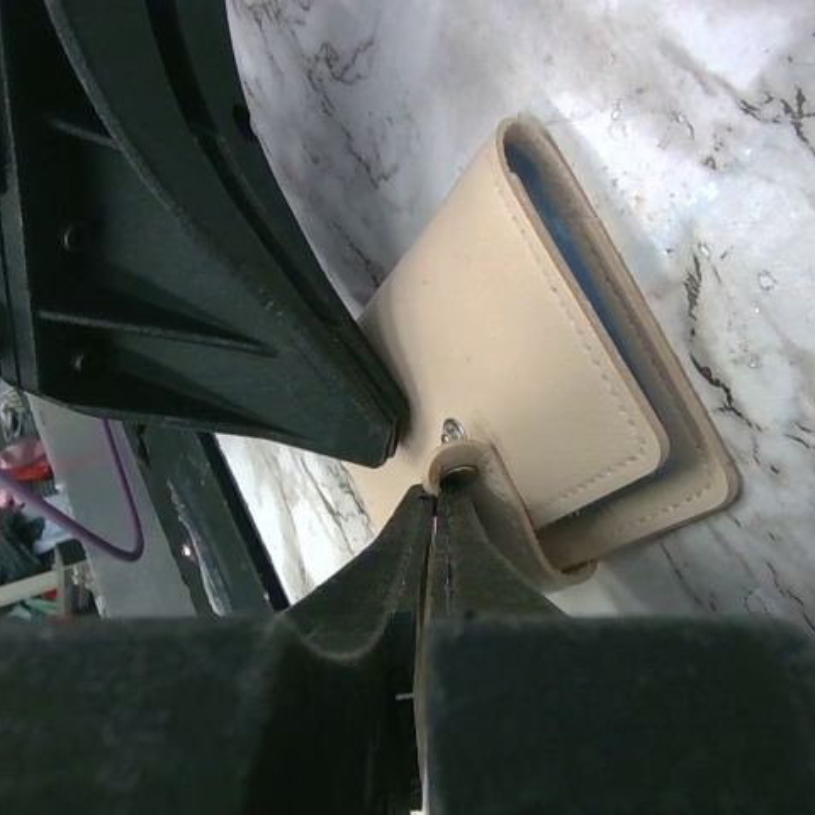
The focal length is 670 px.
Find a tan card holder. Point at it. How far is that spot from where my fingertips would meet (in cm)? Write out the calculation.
Where the fingertips would meet: at (442, 499), depth ≈ 14.9 cm
Tan card holder: at (515, 330), depth ≈ 12.6 cm
Ahead = object depth - fingertip depth = 12.6 - 14.9 = -2.3 cm
Right of the fingertips ≈ 1.5 cm
Down from the fingertips ≈ -3.5 cm
Distance = √(ahead² + right² + down²) = √((-2.3)² + 1.5² + (-3.5)²) = 4.4 cm
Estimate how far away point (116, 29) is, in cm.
11.5
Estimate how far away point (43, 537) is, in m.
1.728
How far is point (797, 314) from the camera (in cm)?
10.2
